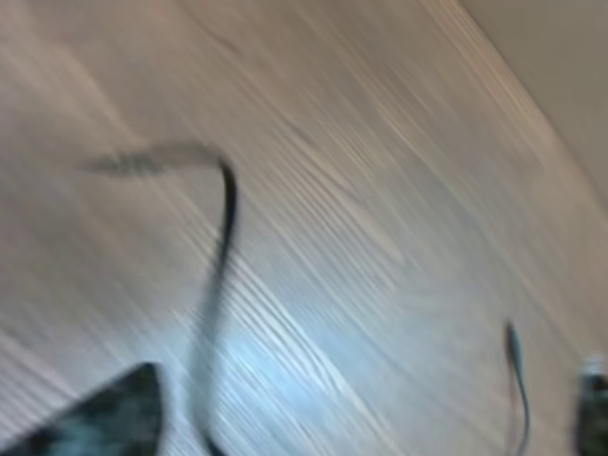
Pick the farther one: point column 126, row 29 or point column 521, row 74. Tell me briefly.
Point column 521, row 74 is the more distant one.
Please tell me the depth of point column 225, row 285 as seen from the camera. Tell me briefly.
Roughly 48.9cm.
Range to point column 221, row 104? Tell me briefly.
Somewhere near 50.7cm.
What's the distance between point column 201, row 399 and point column 225, row 285? Tell me briefly.
The distance is about 9.5cm.
Depth reading at point column 201, row 399? Tell me briefly.
It's about 47.2cm away.
Is point column 516, row 404 located more distant from the camera compared to point column 106, row 203?
yep
Estimate the true distance between point column 221, row 104 and point column 106, row 203. Tell me briefly.
I'd say 13.1cm.
